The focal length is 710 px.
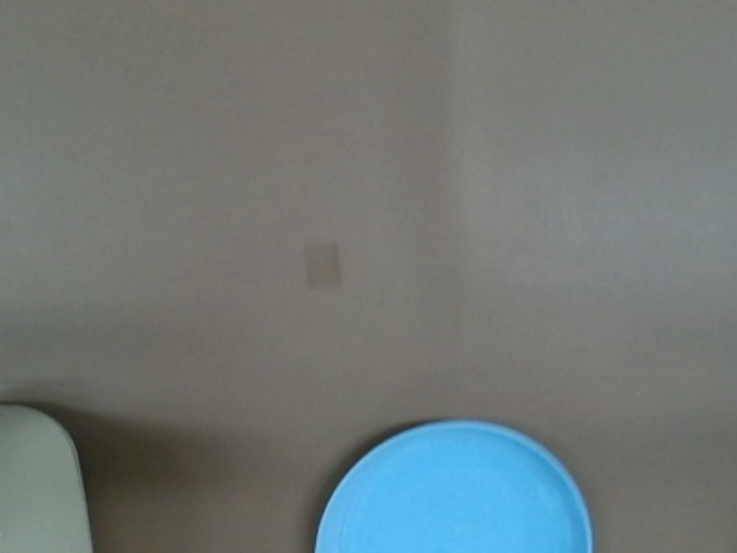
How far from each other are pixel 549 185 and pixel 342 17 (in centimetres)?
18.3

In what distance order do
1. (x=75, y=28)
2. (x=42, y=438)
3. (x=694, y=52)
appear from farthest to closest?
(x=694, y=52)
(x=75, y=28)
(x=42, y=438)

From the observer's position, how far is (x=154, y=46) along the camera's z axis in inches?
19.17

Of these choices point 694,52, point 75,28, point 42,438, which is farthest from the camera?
point 694,52

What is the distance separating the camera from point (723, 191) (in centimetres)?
51.9

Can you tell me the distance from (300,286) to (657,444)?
0.289m

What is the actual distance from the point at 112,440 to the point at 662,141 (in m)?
0.445

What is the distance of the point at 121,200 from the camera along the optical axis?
0.488 metres

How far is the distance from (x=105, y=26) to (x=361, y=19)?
6.75 inches

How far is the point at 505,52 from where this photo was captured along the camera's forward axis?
0.504 meters

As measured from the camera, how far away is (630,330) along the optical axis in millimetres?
518

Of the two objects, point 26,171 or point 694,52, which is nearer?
point 26,171

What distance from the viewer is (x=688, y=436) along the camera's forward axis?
52.3 cm

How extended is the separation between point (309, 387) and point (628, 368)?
233 mm

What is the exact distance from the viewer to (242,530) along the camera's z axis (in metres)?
0.501

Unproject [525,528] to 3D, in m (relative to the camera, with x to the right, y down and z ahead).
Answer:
(0.116, 0.185, 0.508)

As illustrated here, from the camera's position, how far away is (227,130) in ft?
1.615

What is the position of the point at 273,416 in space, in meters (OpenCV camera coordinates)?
(-0.068, 0.101, 0.501)

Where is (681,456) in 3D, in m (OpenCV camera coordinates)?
(0.234, 0.135, 0.523)

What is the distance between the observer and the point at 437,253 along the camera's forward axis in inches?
19.92

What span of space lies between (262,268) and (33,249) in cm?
15.7
